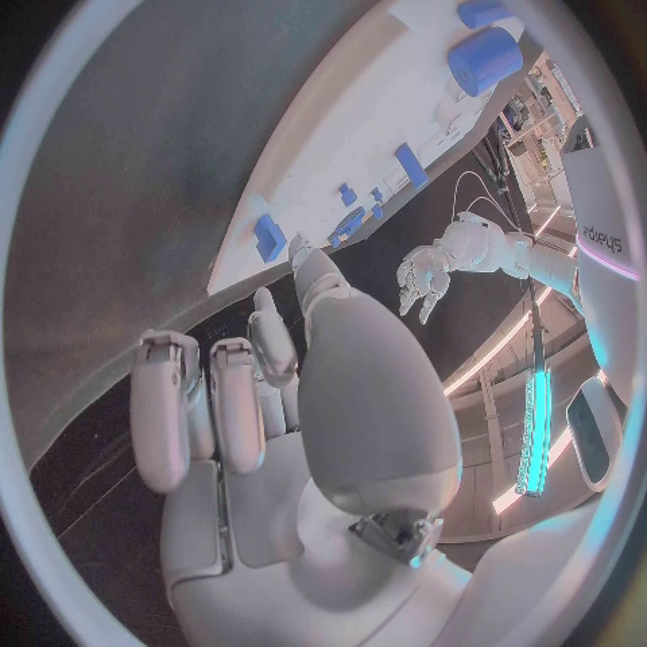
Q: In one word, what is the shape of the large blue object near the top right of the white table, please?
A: Cylinder
Q: Which sits further from the lens, the spot at (x=270, y=239) or the spot at pixel (x=464, y=355)? Answer in a sentence.
A: Comparing the spot at (x=270, y=239) and the spot at pixel (x=464, y=355), the more distant object is the spot at pixel (x=464, y=355).
Q: I want the one farther from the camera, the spot at pixel (x=190, y=182) or the spot at pixel (x=437, y=324). Answer in a sentence.
A: Given the spot at pixel (x=190, y=182) and the spot at pixel (x=437, y=324), the farther one from the lens is the spot at pixel (x=437, y=324).
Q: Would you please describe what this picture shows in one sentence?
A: A wide-angle wrist view shows a pale robot hand in front of a white table with several blue objects on it, with another robotic hand and part of a robot's body to the right.
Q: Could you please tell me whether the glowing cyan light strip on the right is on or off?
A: It is on
Q: For the spot at pixel (x=271, y=146) and the spot at pixel (x=167, y=301), whose distance to the camera is larger? Answer in a sentence.
A: For the spot at pixel (x=271, y=146) versus the spot at pixel (x=167, y=301), the deeper object is the spot at pixel (x=167, y=301).
Q: Relative to the camera, is the spot at pixel (x=212, y=307) farther off than the spot at pixel (x=169, y=210)? Return a boolean.
A: True
